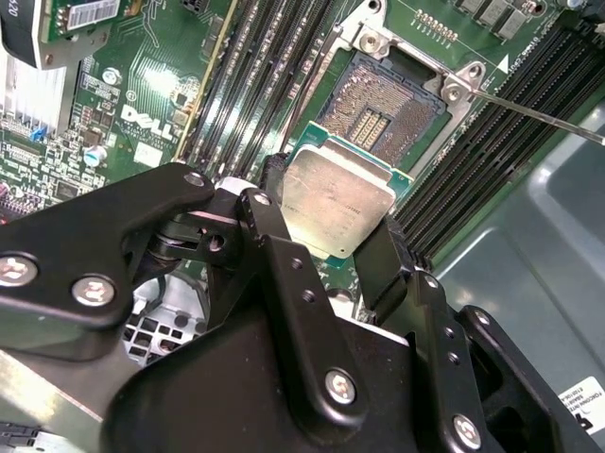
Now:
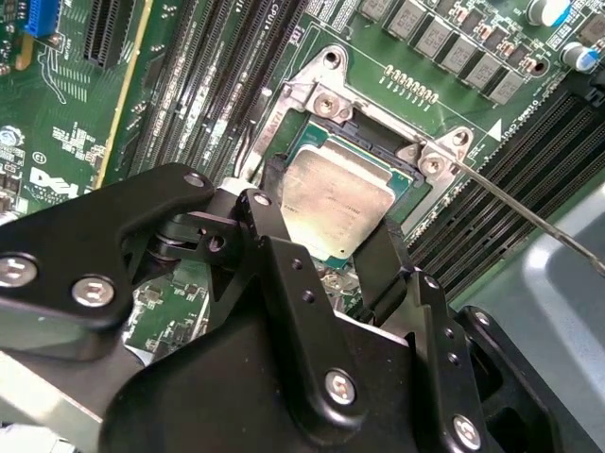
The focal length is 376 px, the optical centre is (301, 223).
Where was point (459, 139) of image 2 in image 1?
[474, 72]
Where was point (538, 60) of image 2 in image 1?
[537, 3]
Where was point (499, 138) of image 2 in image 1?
[507, 71]
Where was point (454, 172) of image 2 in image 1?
[470, 100]
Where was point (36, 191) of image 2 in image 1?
[124, 126]
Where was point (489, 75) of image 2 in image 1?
[498, 14]
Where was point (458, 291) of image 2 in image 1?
[470, 214]
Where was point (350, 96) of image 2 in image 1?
[388, 35]
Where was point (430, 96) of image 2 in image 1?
[451, 35]
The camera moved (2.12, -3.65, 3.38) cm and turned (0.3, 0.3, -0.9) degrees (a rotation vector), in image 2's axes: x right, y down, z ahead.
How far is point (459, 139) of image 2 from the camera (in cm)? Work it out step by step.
Match in image 1: (474, 72)
Lens distortion: small
Without the rotation = (474, 72) rotated by (-0.3, -0.3, 0.9) degrees = (474, 77)
Parallax in y = 77 - 139 = -62 px
Pixels from centre = 77 - 223 = -146 px
Depth = (focal length · move down - pixels from centre · move ahead) / parallax = (376 · (-3.65) - (-146) · 3.38) / (-62) = (-1372.4 - (-493.48)) / (-62) = -878.92 / (-62) = 14.2 cm
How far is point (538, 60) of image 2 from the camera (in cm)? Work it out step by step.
Match in image 1: (537, 3)
Lens distortion: small
Without the rotation = (537, 3) rotated by (-0.3, -0.3, 0.9) degrees = (537, 10)
Parallax in y = 10 - 60 = -50 px
Pixels from centre = 10 - 223 = -213 px
Depth = (focal length · move down - pixels from centre · move ahead) / parallax = (376 · (-3.65) - (-213) · 3.38) / (-50) = (-1372.4 - (-719.94)) / (-50) = -652.46 / (-50) = 13.0 cm
